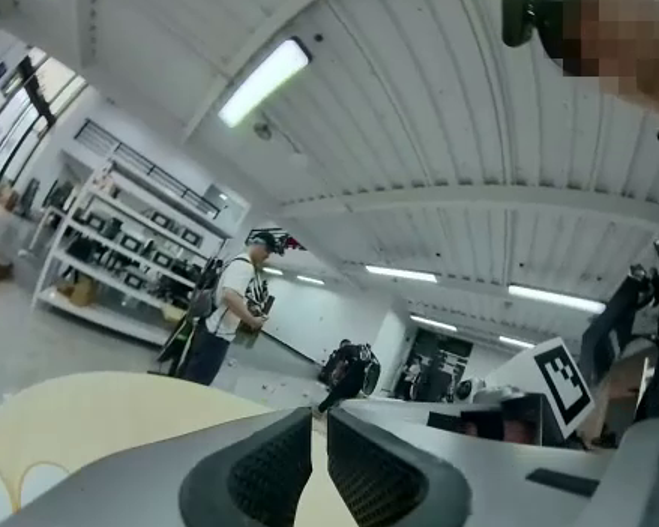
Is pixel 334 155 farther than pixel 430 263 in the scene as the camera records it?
No

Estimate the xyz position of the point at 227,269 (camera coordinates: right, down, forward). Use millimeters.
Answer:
(-747, 31, 1580)

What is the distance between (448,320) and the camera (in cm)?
505.5

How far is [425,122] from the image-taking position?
170.5 cm

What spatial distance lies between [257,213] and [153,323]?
2.455m

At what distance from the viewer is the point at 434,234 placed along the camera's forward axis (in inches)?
119.84

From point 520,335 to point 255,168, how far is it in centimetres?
614.1

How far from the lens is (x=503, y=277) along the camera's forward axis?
2.974 metres

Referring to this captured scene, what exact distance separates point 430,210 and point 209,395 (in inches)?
110.80

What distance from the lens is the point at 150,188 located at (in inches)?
95.96

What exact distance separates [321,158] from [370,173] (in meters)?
0.599

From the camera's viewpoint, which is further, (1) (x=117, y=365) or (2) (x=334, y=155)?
(2) (x=334, y=155)

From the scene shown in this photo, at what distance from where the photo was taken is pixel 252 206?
3.785m

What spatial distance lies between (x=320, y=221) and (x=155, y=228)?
264.5cm

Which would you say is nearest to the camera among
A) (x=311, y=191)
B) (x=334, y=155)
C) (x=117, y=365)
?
(x=117, y=365)

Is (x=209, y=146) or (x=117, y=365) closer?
(x=117, y=365)

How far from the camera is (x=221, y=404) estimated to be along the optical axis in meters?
0.659

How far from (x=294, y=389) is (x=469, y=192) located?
394.5 centimetres

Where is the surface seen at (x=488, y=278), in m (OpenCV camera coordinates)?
(2.568, 0.176, 3.252)

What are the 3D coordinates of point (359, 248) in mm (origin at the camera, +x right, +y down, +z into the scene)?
(589, -302, 4468)

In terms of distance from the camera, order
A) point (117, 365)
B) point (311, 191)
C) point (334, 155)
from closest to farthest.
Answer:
point (117, 365), point (334, 155), point (311, 191)

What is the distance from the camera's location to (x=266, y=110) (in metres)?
2.231

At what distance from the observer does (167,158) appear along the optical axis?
6957 millimetres
